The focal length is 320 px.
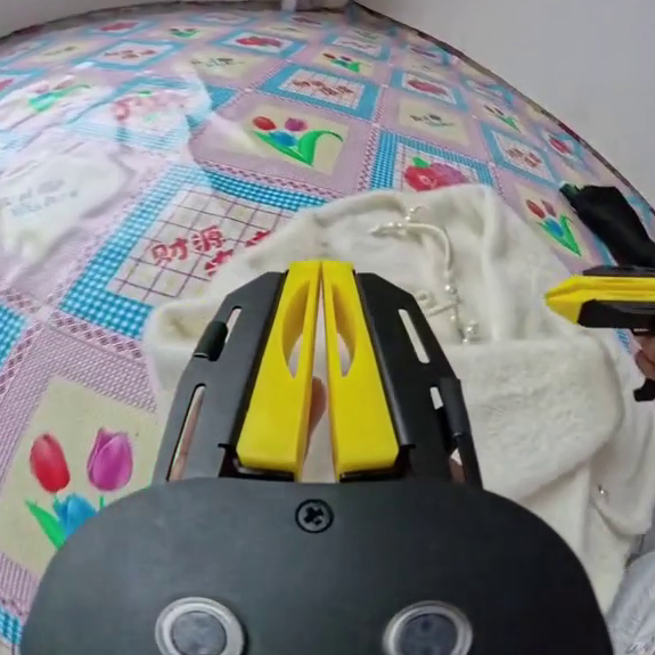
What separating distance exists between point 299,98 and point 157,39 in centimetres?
52.2

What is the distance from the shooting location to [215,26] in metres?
0.661

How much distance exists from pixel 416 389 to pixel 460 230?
36.2 centimetres

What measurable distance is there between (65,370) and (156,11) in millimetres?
1341

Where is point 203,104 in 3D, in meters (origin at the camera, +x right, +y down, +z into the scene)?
(-0.210, -0.361, 0.420)

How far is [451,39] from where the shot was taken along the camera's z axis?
96.1cm

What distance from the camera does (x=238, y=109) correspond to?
42.9cm

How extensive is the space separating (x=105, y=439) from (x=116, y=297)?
12.3 centimetres

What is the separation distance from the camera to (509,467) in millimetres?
195

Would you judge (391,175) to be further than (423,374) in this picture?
Yes

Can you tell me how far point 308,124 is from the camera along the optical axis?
1.474ft

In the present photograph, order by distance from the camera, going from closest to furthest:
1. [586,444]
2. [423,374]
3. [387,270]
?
[423,374] → [586,444] → [387,270]

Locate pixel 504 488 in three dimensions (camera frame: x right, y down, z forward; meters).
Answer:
(0.119, 0.115, 0.189)

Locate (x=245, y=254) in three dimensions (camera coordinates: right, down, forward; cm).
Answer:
(-7.5, -6.5, 28.0)

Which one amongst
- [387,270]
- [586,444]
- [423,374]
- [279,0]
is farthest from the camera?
[279,0]

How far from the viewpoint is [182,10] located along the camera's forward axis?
72.7 centimetres

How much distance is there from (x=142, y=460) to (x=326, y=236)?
10.05 inches

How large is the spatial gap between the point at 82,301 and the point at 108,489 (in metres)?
0.162

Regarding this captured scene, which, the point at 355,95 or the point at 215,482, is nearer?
the point at 215,482

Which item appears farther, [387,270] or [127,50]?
[127,50]

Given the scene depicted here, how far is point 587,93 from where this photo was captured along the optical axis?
2.373 ft

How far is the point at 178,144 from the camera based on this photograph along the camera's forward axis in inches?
14.17

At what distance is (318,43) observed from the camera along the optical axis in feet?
2.362
